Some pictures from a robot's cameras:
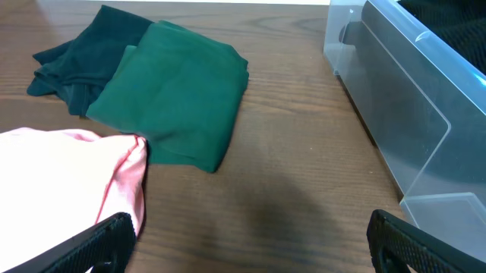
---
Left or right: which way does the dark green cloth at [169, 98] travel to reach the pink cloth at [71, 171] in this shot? Left
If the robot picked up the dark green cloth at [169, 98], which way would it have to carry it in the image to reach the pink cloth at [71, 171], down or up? Down
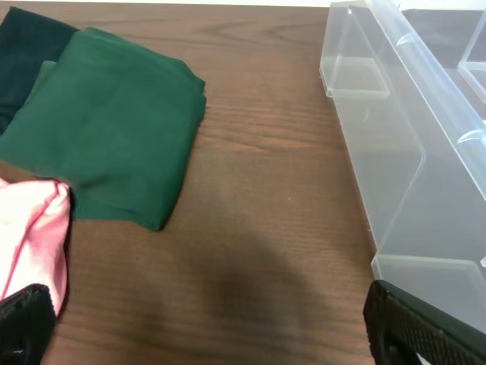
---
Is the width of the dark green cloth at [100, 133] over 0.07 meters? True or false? True
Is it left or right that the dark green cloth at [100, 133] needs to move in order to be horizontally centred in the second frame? Right
